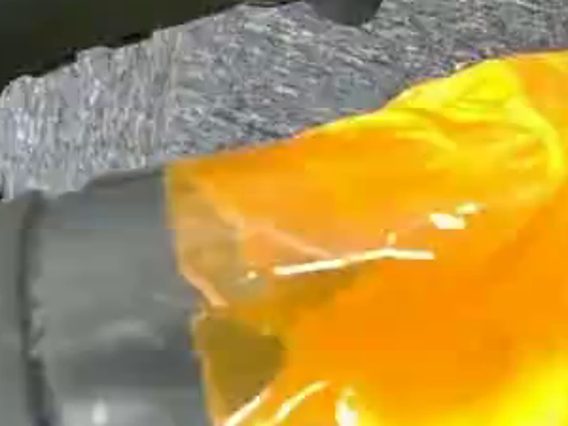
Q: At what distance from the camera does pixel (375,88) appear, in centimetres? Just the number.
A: 73.5
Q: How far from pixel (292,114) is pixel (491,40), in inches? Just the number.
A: 8.3
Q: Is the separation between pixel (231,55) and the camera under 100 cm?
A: Yes.
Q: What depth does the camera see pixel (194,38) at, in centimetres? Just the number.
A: 82.5
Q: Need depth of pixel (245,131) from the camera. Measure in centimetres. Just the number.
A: 81.8
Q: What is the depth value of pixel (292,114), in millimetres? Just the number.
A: 787
